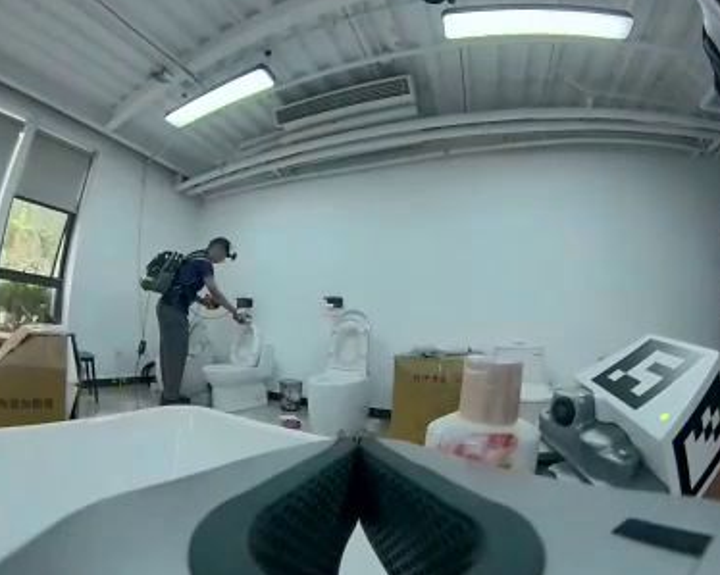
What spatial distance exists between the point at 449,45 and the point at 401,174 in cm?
138.4

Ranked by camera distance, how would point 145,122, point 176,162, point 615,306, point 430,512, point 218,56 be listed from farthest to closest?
point 176,162 → point 145,122 → point 615,306 → point 218,56 → point 430,512

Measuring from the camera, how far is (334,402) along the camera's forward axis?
2.131 m

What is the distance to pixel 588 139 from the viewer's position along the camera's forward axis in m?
2.208

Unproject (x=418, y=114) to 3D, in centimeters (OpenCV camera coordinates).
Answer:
(60.7, -176.9, 269.3)

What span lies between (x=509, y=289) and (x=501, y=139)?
4.862 feet

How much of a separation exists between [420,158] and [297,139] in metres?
1.328

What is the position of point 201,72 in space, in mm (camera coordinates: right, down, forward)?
(-1443, -2003, 2107)

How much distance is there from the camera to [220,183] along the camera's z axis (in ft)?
11.244

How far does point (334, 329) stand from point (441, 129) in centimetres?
214.3

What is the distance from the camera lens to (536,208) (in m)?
2.481

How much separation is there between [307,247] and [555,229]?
2549 millimetres

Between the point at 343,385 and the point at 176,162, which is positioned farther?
the point at 176,162

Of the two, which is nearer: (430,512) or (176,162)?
(430,512)

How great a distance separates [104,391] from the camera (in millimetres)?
2411

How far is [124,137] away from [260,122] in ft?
5.550

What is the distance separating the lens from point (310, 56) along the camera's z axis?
2092mm

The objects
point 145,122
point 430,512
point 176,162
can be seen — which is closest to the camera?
point 430,512

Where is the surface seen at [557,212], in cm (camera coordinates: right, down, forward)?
(185.8, -70.9, 241.3)

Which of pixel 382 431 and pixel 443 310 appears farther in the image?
pixel 443 310

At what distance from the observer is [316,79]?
2361 millimetres

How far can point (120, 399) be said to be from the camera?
230.5 centimetres

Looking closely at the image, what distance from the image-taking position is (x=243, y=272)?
348.2cm
